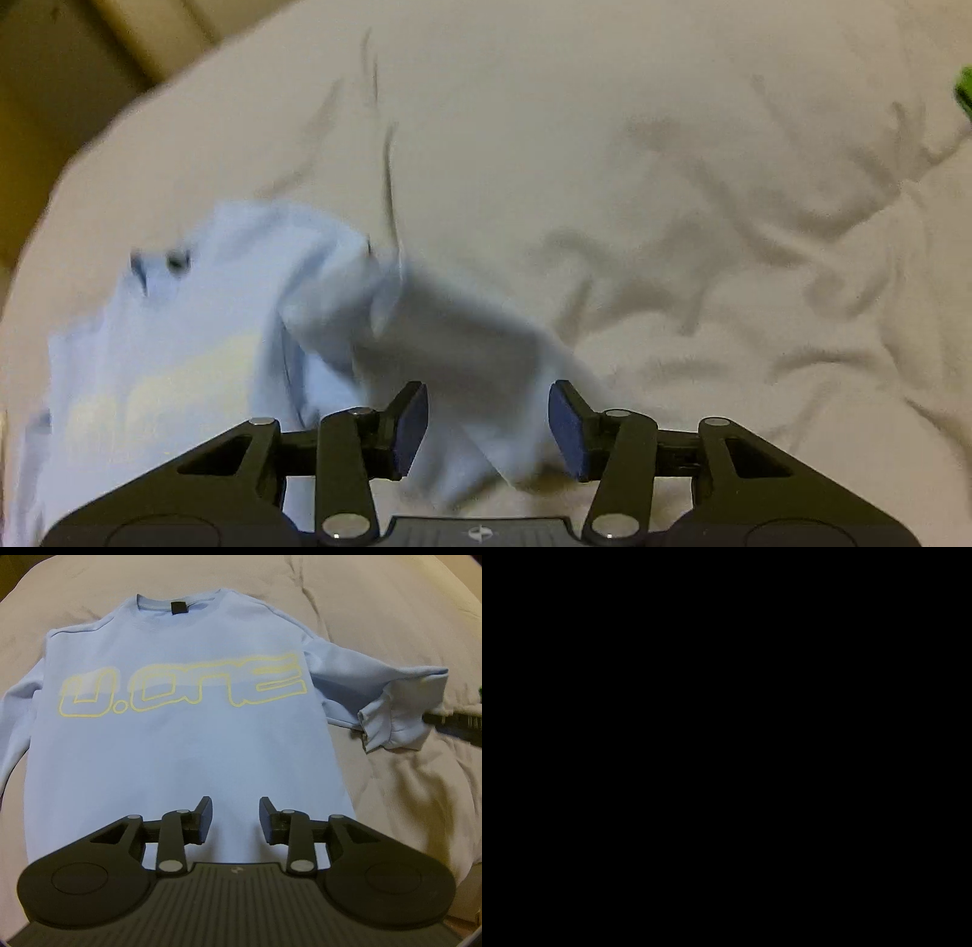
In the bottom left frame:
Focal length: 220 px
1. what is distance between the bed seen at (391,615) and the yellow outlined letters seen at (184,687)
In inches, please. Leave out the unit.
16.3
2. The light blue sweatshirt seen at (187,736) vs the bed seen at (391,615): is the first one nearer the camera? (yes/no)
Yes.
3. How much distance lies between the light blue sweatshirt seen at (187,736) and pixel (399,907), point to point (inches)? Leave out the unit.
8.8
4. Measured from the camera, is pixel (399,907) farther than pixel (79,677)? (yes/no)
No.
